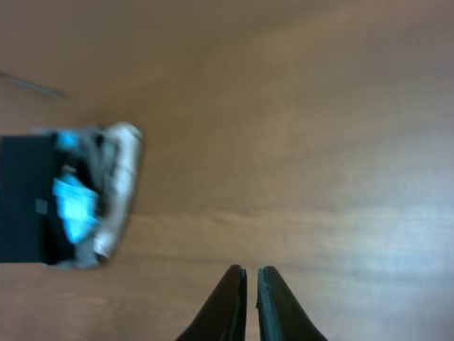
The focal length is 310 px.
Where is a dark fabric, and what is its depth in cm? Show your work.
Pixel: (27, 238)
Endpoints: (29, 136), (29, 261)
Apparent size = 261 - 136 = 125 px
Physical size: about 23.3 cm
Depth = focal length * physical size / apparent size = 310 * 23.3 / 125 = 57.8 cm
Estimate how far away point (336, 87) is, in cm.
48.9
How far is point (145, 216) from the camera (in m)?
0.613
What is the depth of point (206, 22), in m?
0.602
